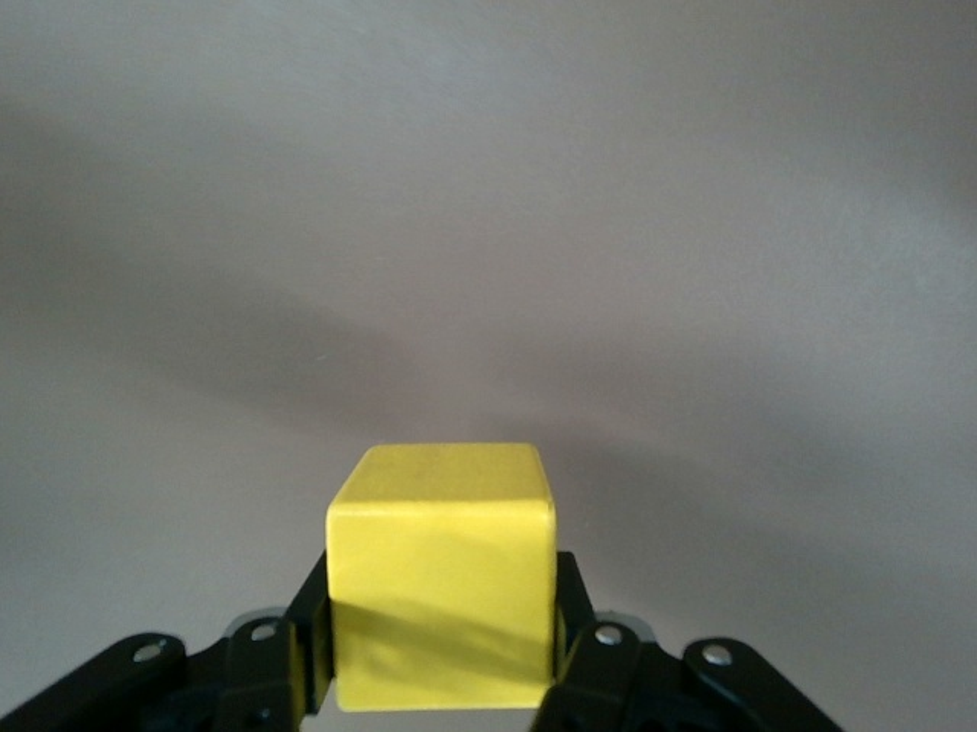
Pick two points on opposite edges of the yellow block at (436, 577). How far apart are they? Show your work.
Real size ≈ 5.1 cm
Edge pixels: (328, 577), (554, 577)
Size in the image = 554 - 328 = 226 px
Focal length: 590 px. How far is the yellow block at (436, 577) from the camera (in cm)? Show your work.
Distance = focal length · real size / size in the image = 590 · 5.1 / 226 = 13.3 cm
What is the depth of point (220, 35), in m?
0.258
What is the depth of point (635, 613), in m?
0.316
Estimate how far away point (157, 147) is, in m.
0.274
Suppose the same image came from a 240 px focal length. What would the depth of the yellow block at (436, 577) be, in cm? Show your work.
Distance = focal length · real size / size in the image = 240 · 5.1 / 226 = 5.4 cm
